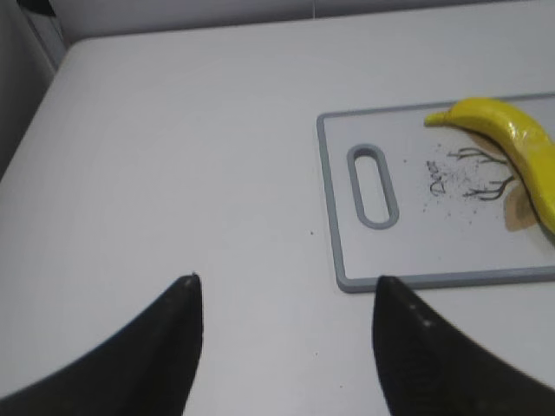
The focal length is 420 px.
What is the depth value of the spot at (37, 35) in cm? 66.5 cm.
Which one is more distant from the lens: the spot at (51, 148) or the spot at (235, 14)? The spot at (235, 14).
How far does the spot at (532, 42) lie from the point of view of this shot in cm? 56.3 cm.
